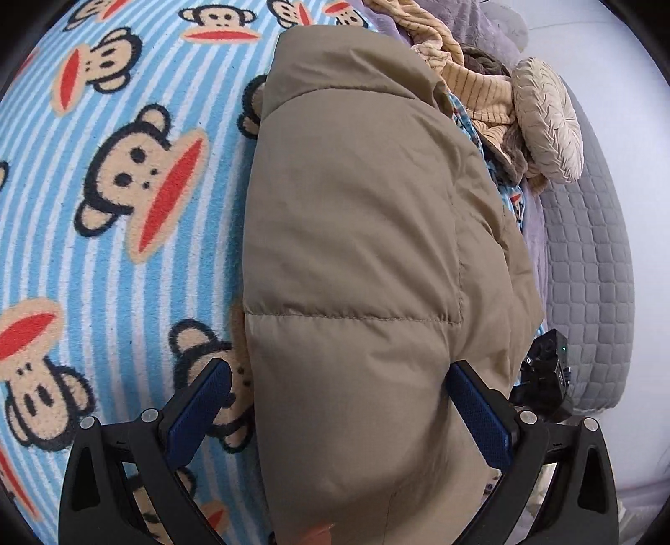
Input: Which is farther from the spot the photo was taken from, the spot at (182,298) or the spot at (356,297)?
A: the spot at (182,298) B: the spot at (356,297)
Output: A
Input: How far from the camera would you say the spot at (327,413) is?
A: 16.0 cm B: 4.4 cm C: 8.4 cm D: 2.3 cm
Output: C
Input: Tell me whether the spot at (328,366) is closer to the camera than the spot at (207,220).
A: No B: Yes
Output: B
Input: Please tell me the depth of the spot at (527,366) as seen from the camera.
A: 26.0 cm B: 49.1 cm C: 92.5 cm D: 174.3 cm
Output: A
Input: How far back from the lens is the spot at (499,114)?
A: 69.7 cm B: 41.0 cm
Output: B
